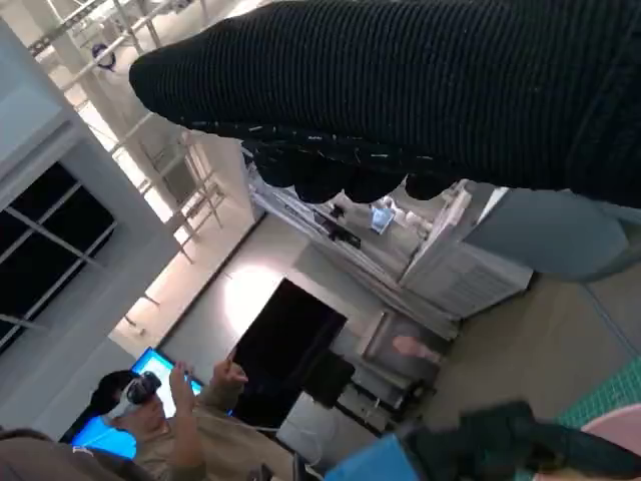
What's the z-distance of the person at column 151, row 422 from the camera?

Around 4.0 ft.

